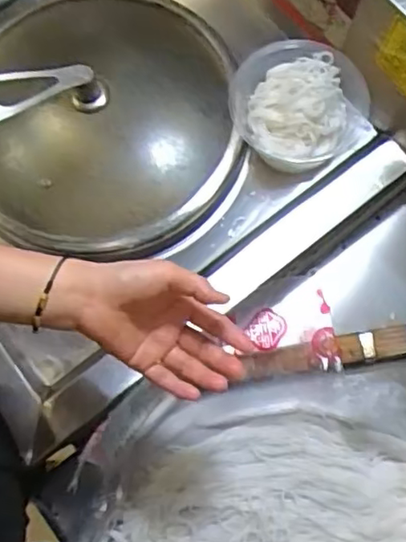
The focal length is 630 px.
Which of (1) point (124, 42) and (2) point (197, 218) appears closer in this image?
(2) point (197, 218)

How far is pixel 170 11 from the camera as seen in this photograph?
2.435 feet

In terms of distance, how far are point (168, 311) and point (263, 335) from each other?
0.616ft

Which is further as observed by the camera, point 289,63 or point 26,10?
point 26,10

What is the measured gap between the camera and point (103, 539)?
658mm

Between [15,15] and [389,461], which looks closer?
[389,461]

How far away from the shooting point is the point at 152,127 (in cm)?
69.6

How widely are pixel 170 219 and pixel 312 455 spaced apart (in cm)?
29.7

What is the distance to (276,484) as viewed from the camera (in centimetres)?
67.3

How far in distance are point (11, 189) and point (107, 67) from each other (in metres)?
0.181

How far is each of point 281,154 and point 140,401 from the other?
0.293 m

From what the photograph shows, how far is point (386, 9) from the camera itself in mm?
579

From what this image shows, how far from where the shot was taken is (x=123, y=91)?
716 mm

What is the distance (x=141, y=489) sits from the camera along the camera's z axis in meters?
0.672

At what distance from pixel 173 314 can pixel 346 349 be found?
0.842 feet

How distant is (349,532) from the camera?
0.653 meters

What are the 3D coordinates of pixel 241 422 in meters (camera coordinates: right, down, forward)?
(0.042, 0.168, 0.693)

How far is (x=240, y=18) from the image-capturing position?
0.803 metres

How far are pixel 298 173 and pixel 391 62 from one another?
151mm

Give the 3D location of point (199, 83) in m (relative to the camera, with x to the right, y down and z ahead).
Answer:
(-0.004, -0.209, 0.704)

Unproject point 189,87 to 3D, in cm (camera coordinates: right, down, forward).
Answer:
(-1.4, -20.4, 70.4)
